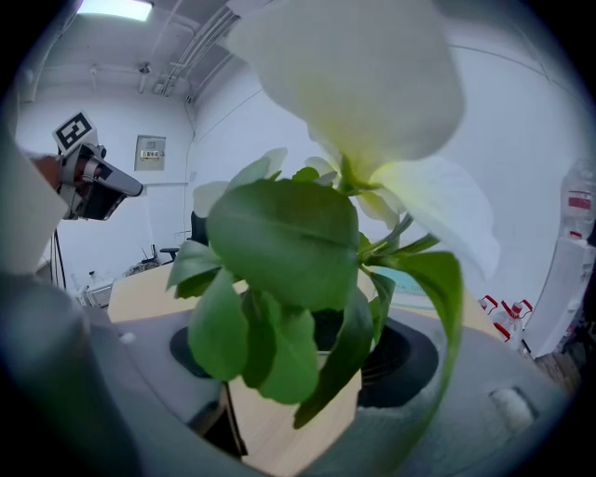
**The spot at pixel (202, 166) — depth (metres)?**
1.645 metres.

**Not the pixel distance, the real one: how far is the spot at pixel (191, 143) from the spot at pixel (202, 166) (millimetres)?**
589 millimetres.

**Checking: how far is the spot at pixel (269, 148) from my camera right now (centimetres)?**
102.3 centimetres.

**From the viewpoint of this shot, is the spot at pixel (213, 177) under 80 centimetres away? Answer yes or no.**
No.

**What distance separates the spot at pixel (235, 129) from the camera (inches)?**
46.7 inches.

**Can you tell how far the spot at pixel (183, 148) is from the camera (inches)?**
63.3 inches.

